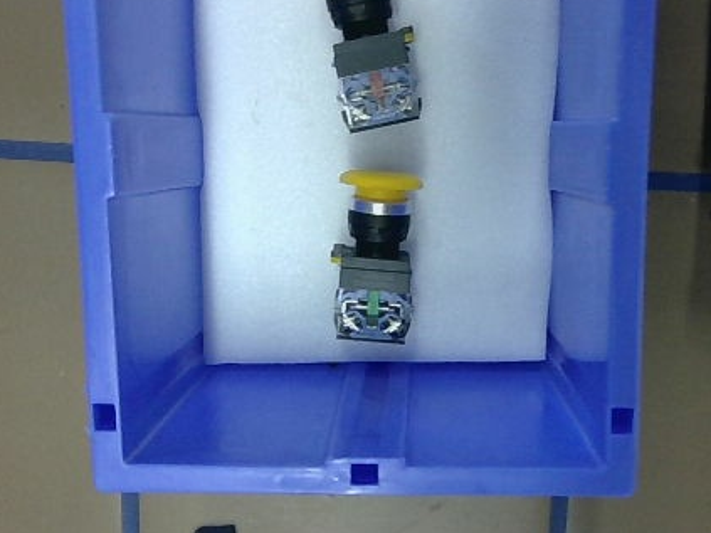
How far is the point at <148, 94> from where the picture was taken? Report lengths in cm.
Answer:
32 cm
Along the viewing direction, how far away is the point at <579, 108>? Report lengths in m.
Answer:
0.32 m
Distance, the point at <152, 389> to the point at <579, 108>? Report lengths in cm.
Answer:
21 cm
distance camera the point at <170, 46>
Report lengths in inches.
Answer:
14 in
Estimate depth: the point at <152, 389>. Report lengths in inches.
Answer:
13 in
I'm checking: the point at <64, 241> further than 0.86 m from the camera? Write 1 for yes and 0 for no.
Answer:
0
